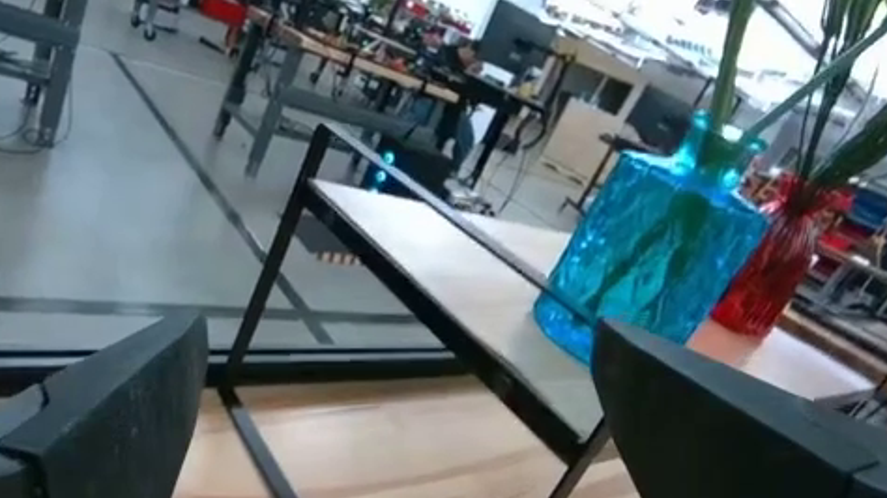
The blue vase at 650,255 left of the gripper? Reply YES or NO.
NO.

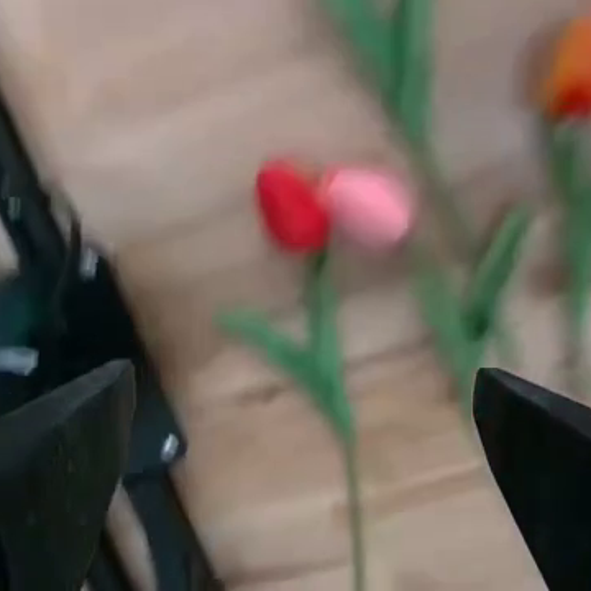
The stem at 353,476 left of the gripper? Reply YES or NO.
NO.

